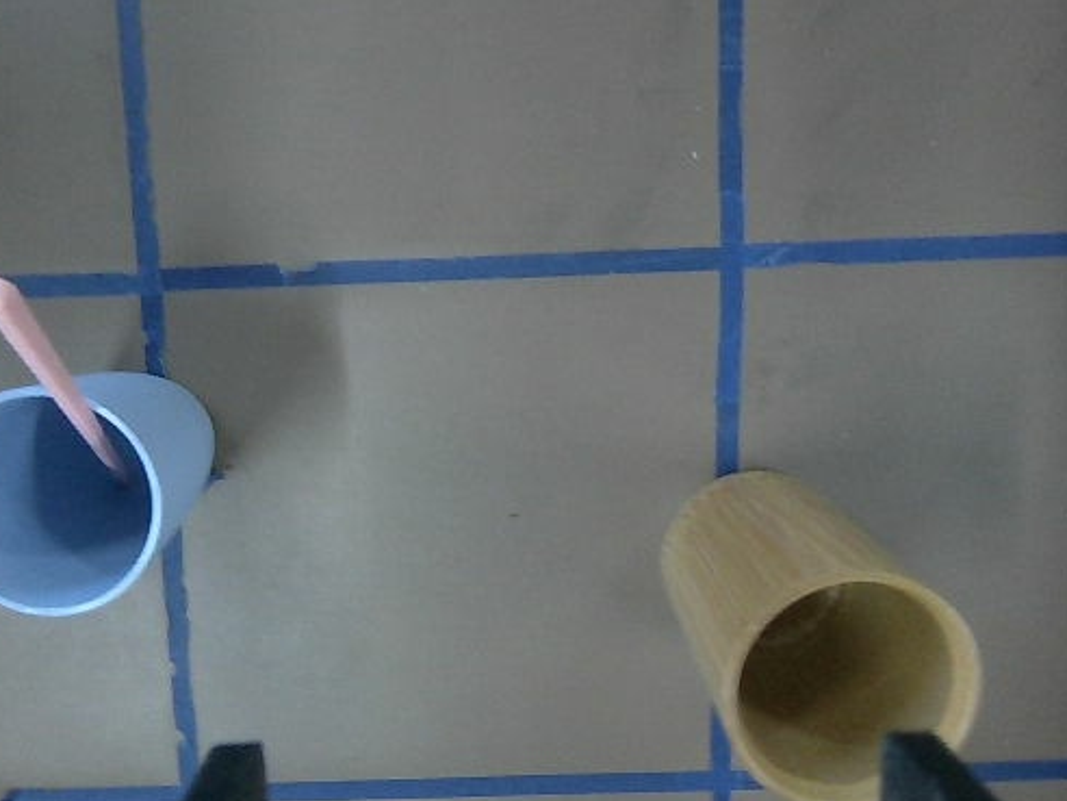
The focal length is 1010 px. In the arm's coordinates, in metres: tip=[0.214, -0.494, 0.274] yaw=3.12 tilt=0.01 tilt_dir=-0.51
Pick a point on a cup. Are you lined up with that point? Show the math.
Cup: at (37, 524)
Going straight down, the gripper lands at: (529, 460)
Error right in the image ≈ -0.189 m
Error up in the image ≈ -0.011 m
Image right, in the arm's axes = (cos(yaw), sin(yaw)) = (cos(3.12), sin(3.12)) = (-1.000, 0.022)
Image up, in the arm's axes = (-sin(yaw), cos(yaw)) = (-0.022, -1.000)
Move = error right × image right + error up × image up = -0.189 × (-1.000, 0.022) + (-0.011) × (-0.022, -1.000) = (0.189, 0.007) m
Target = tip + move = (0.214, -0.494) + (0.189, 0.007) = (0.403, -0.487) m
Length of the move = √(0.189² + 0.007²) = 0.189 m
Lined up (within 0.02 m)? 0.189 ≥ 0.02, so no
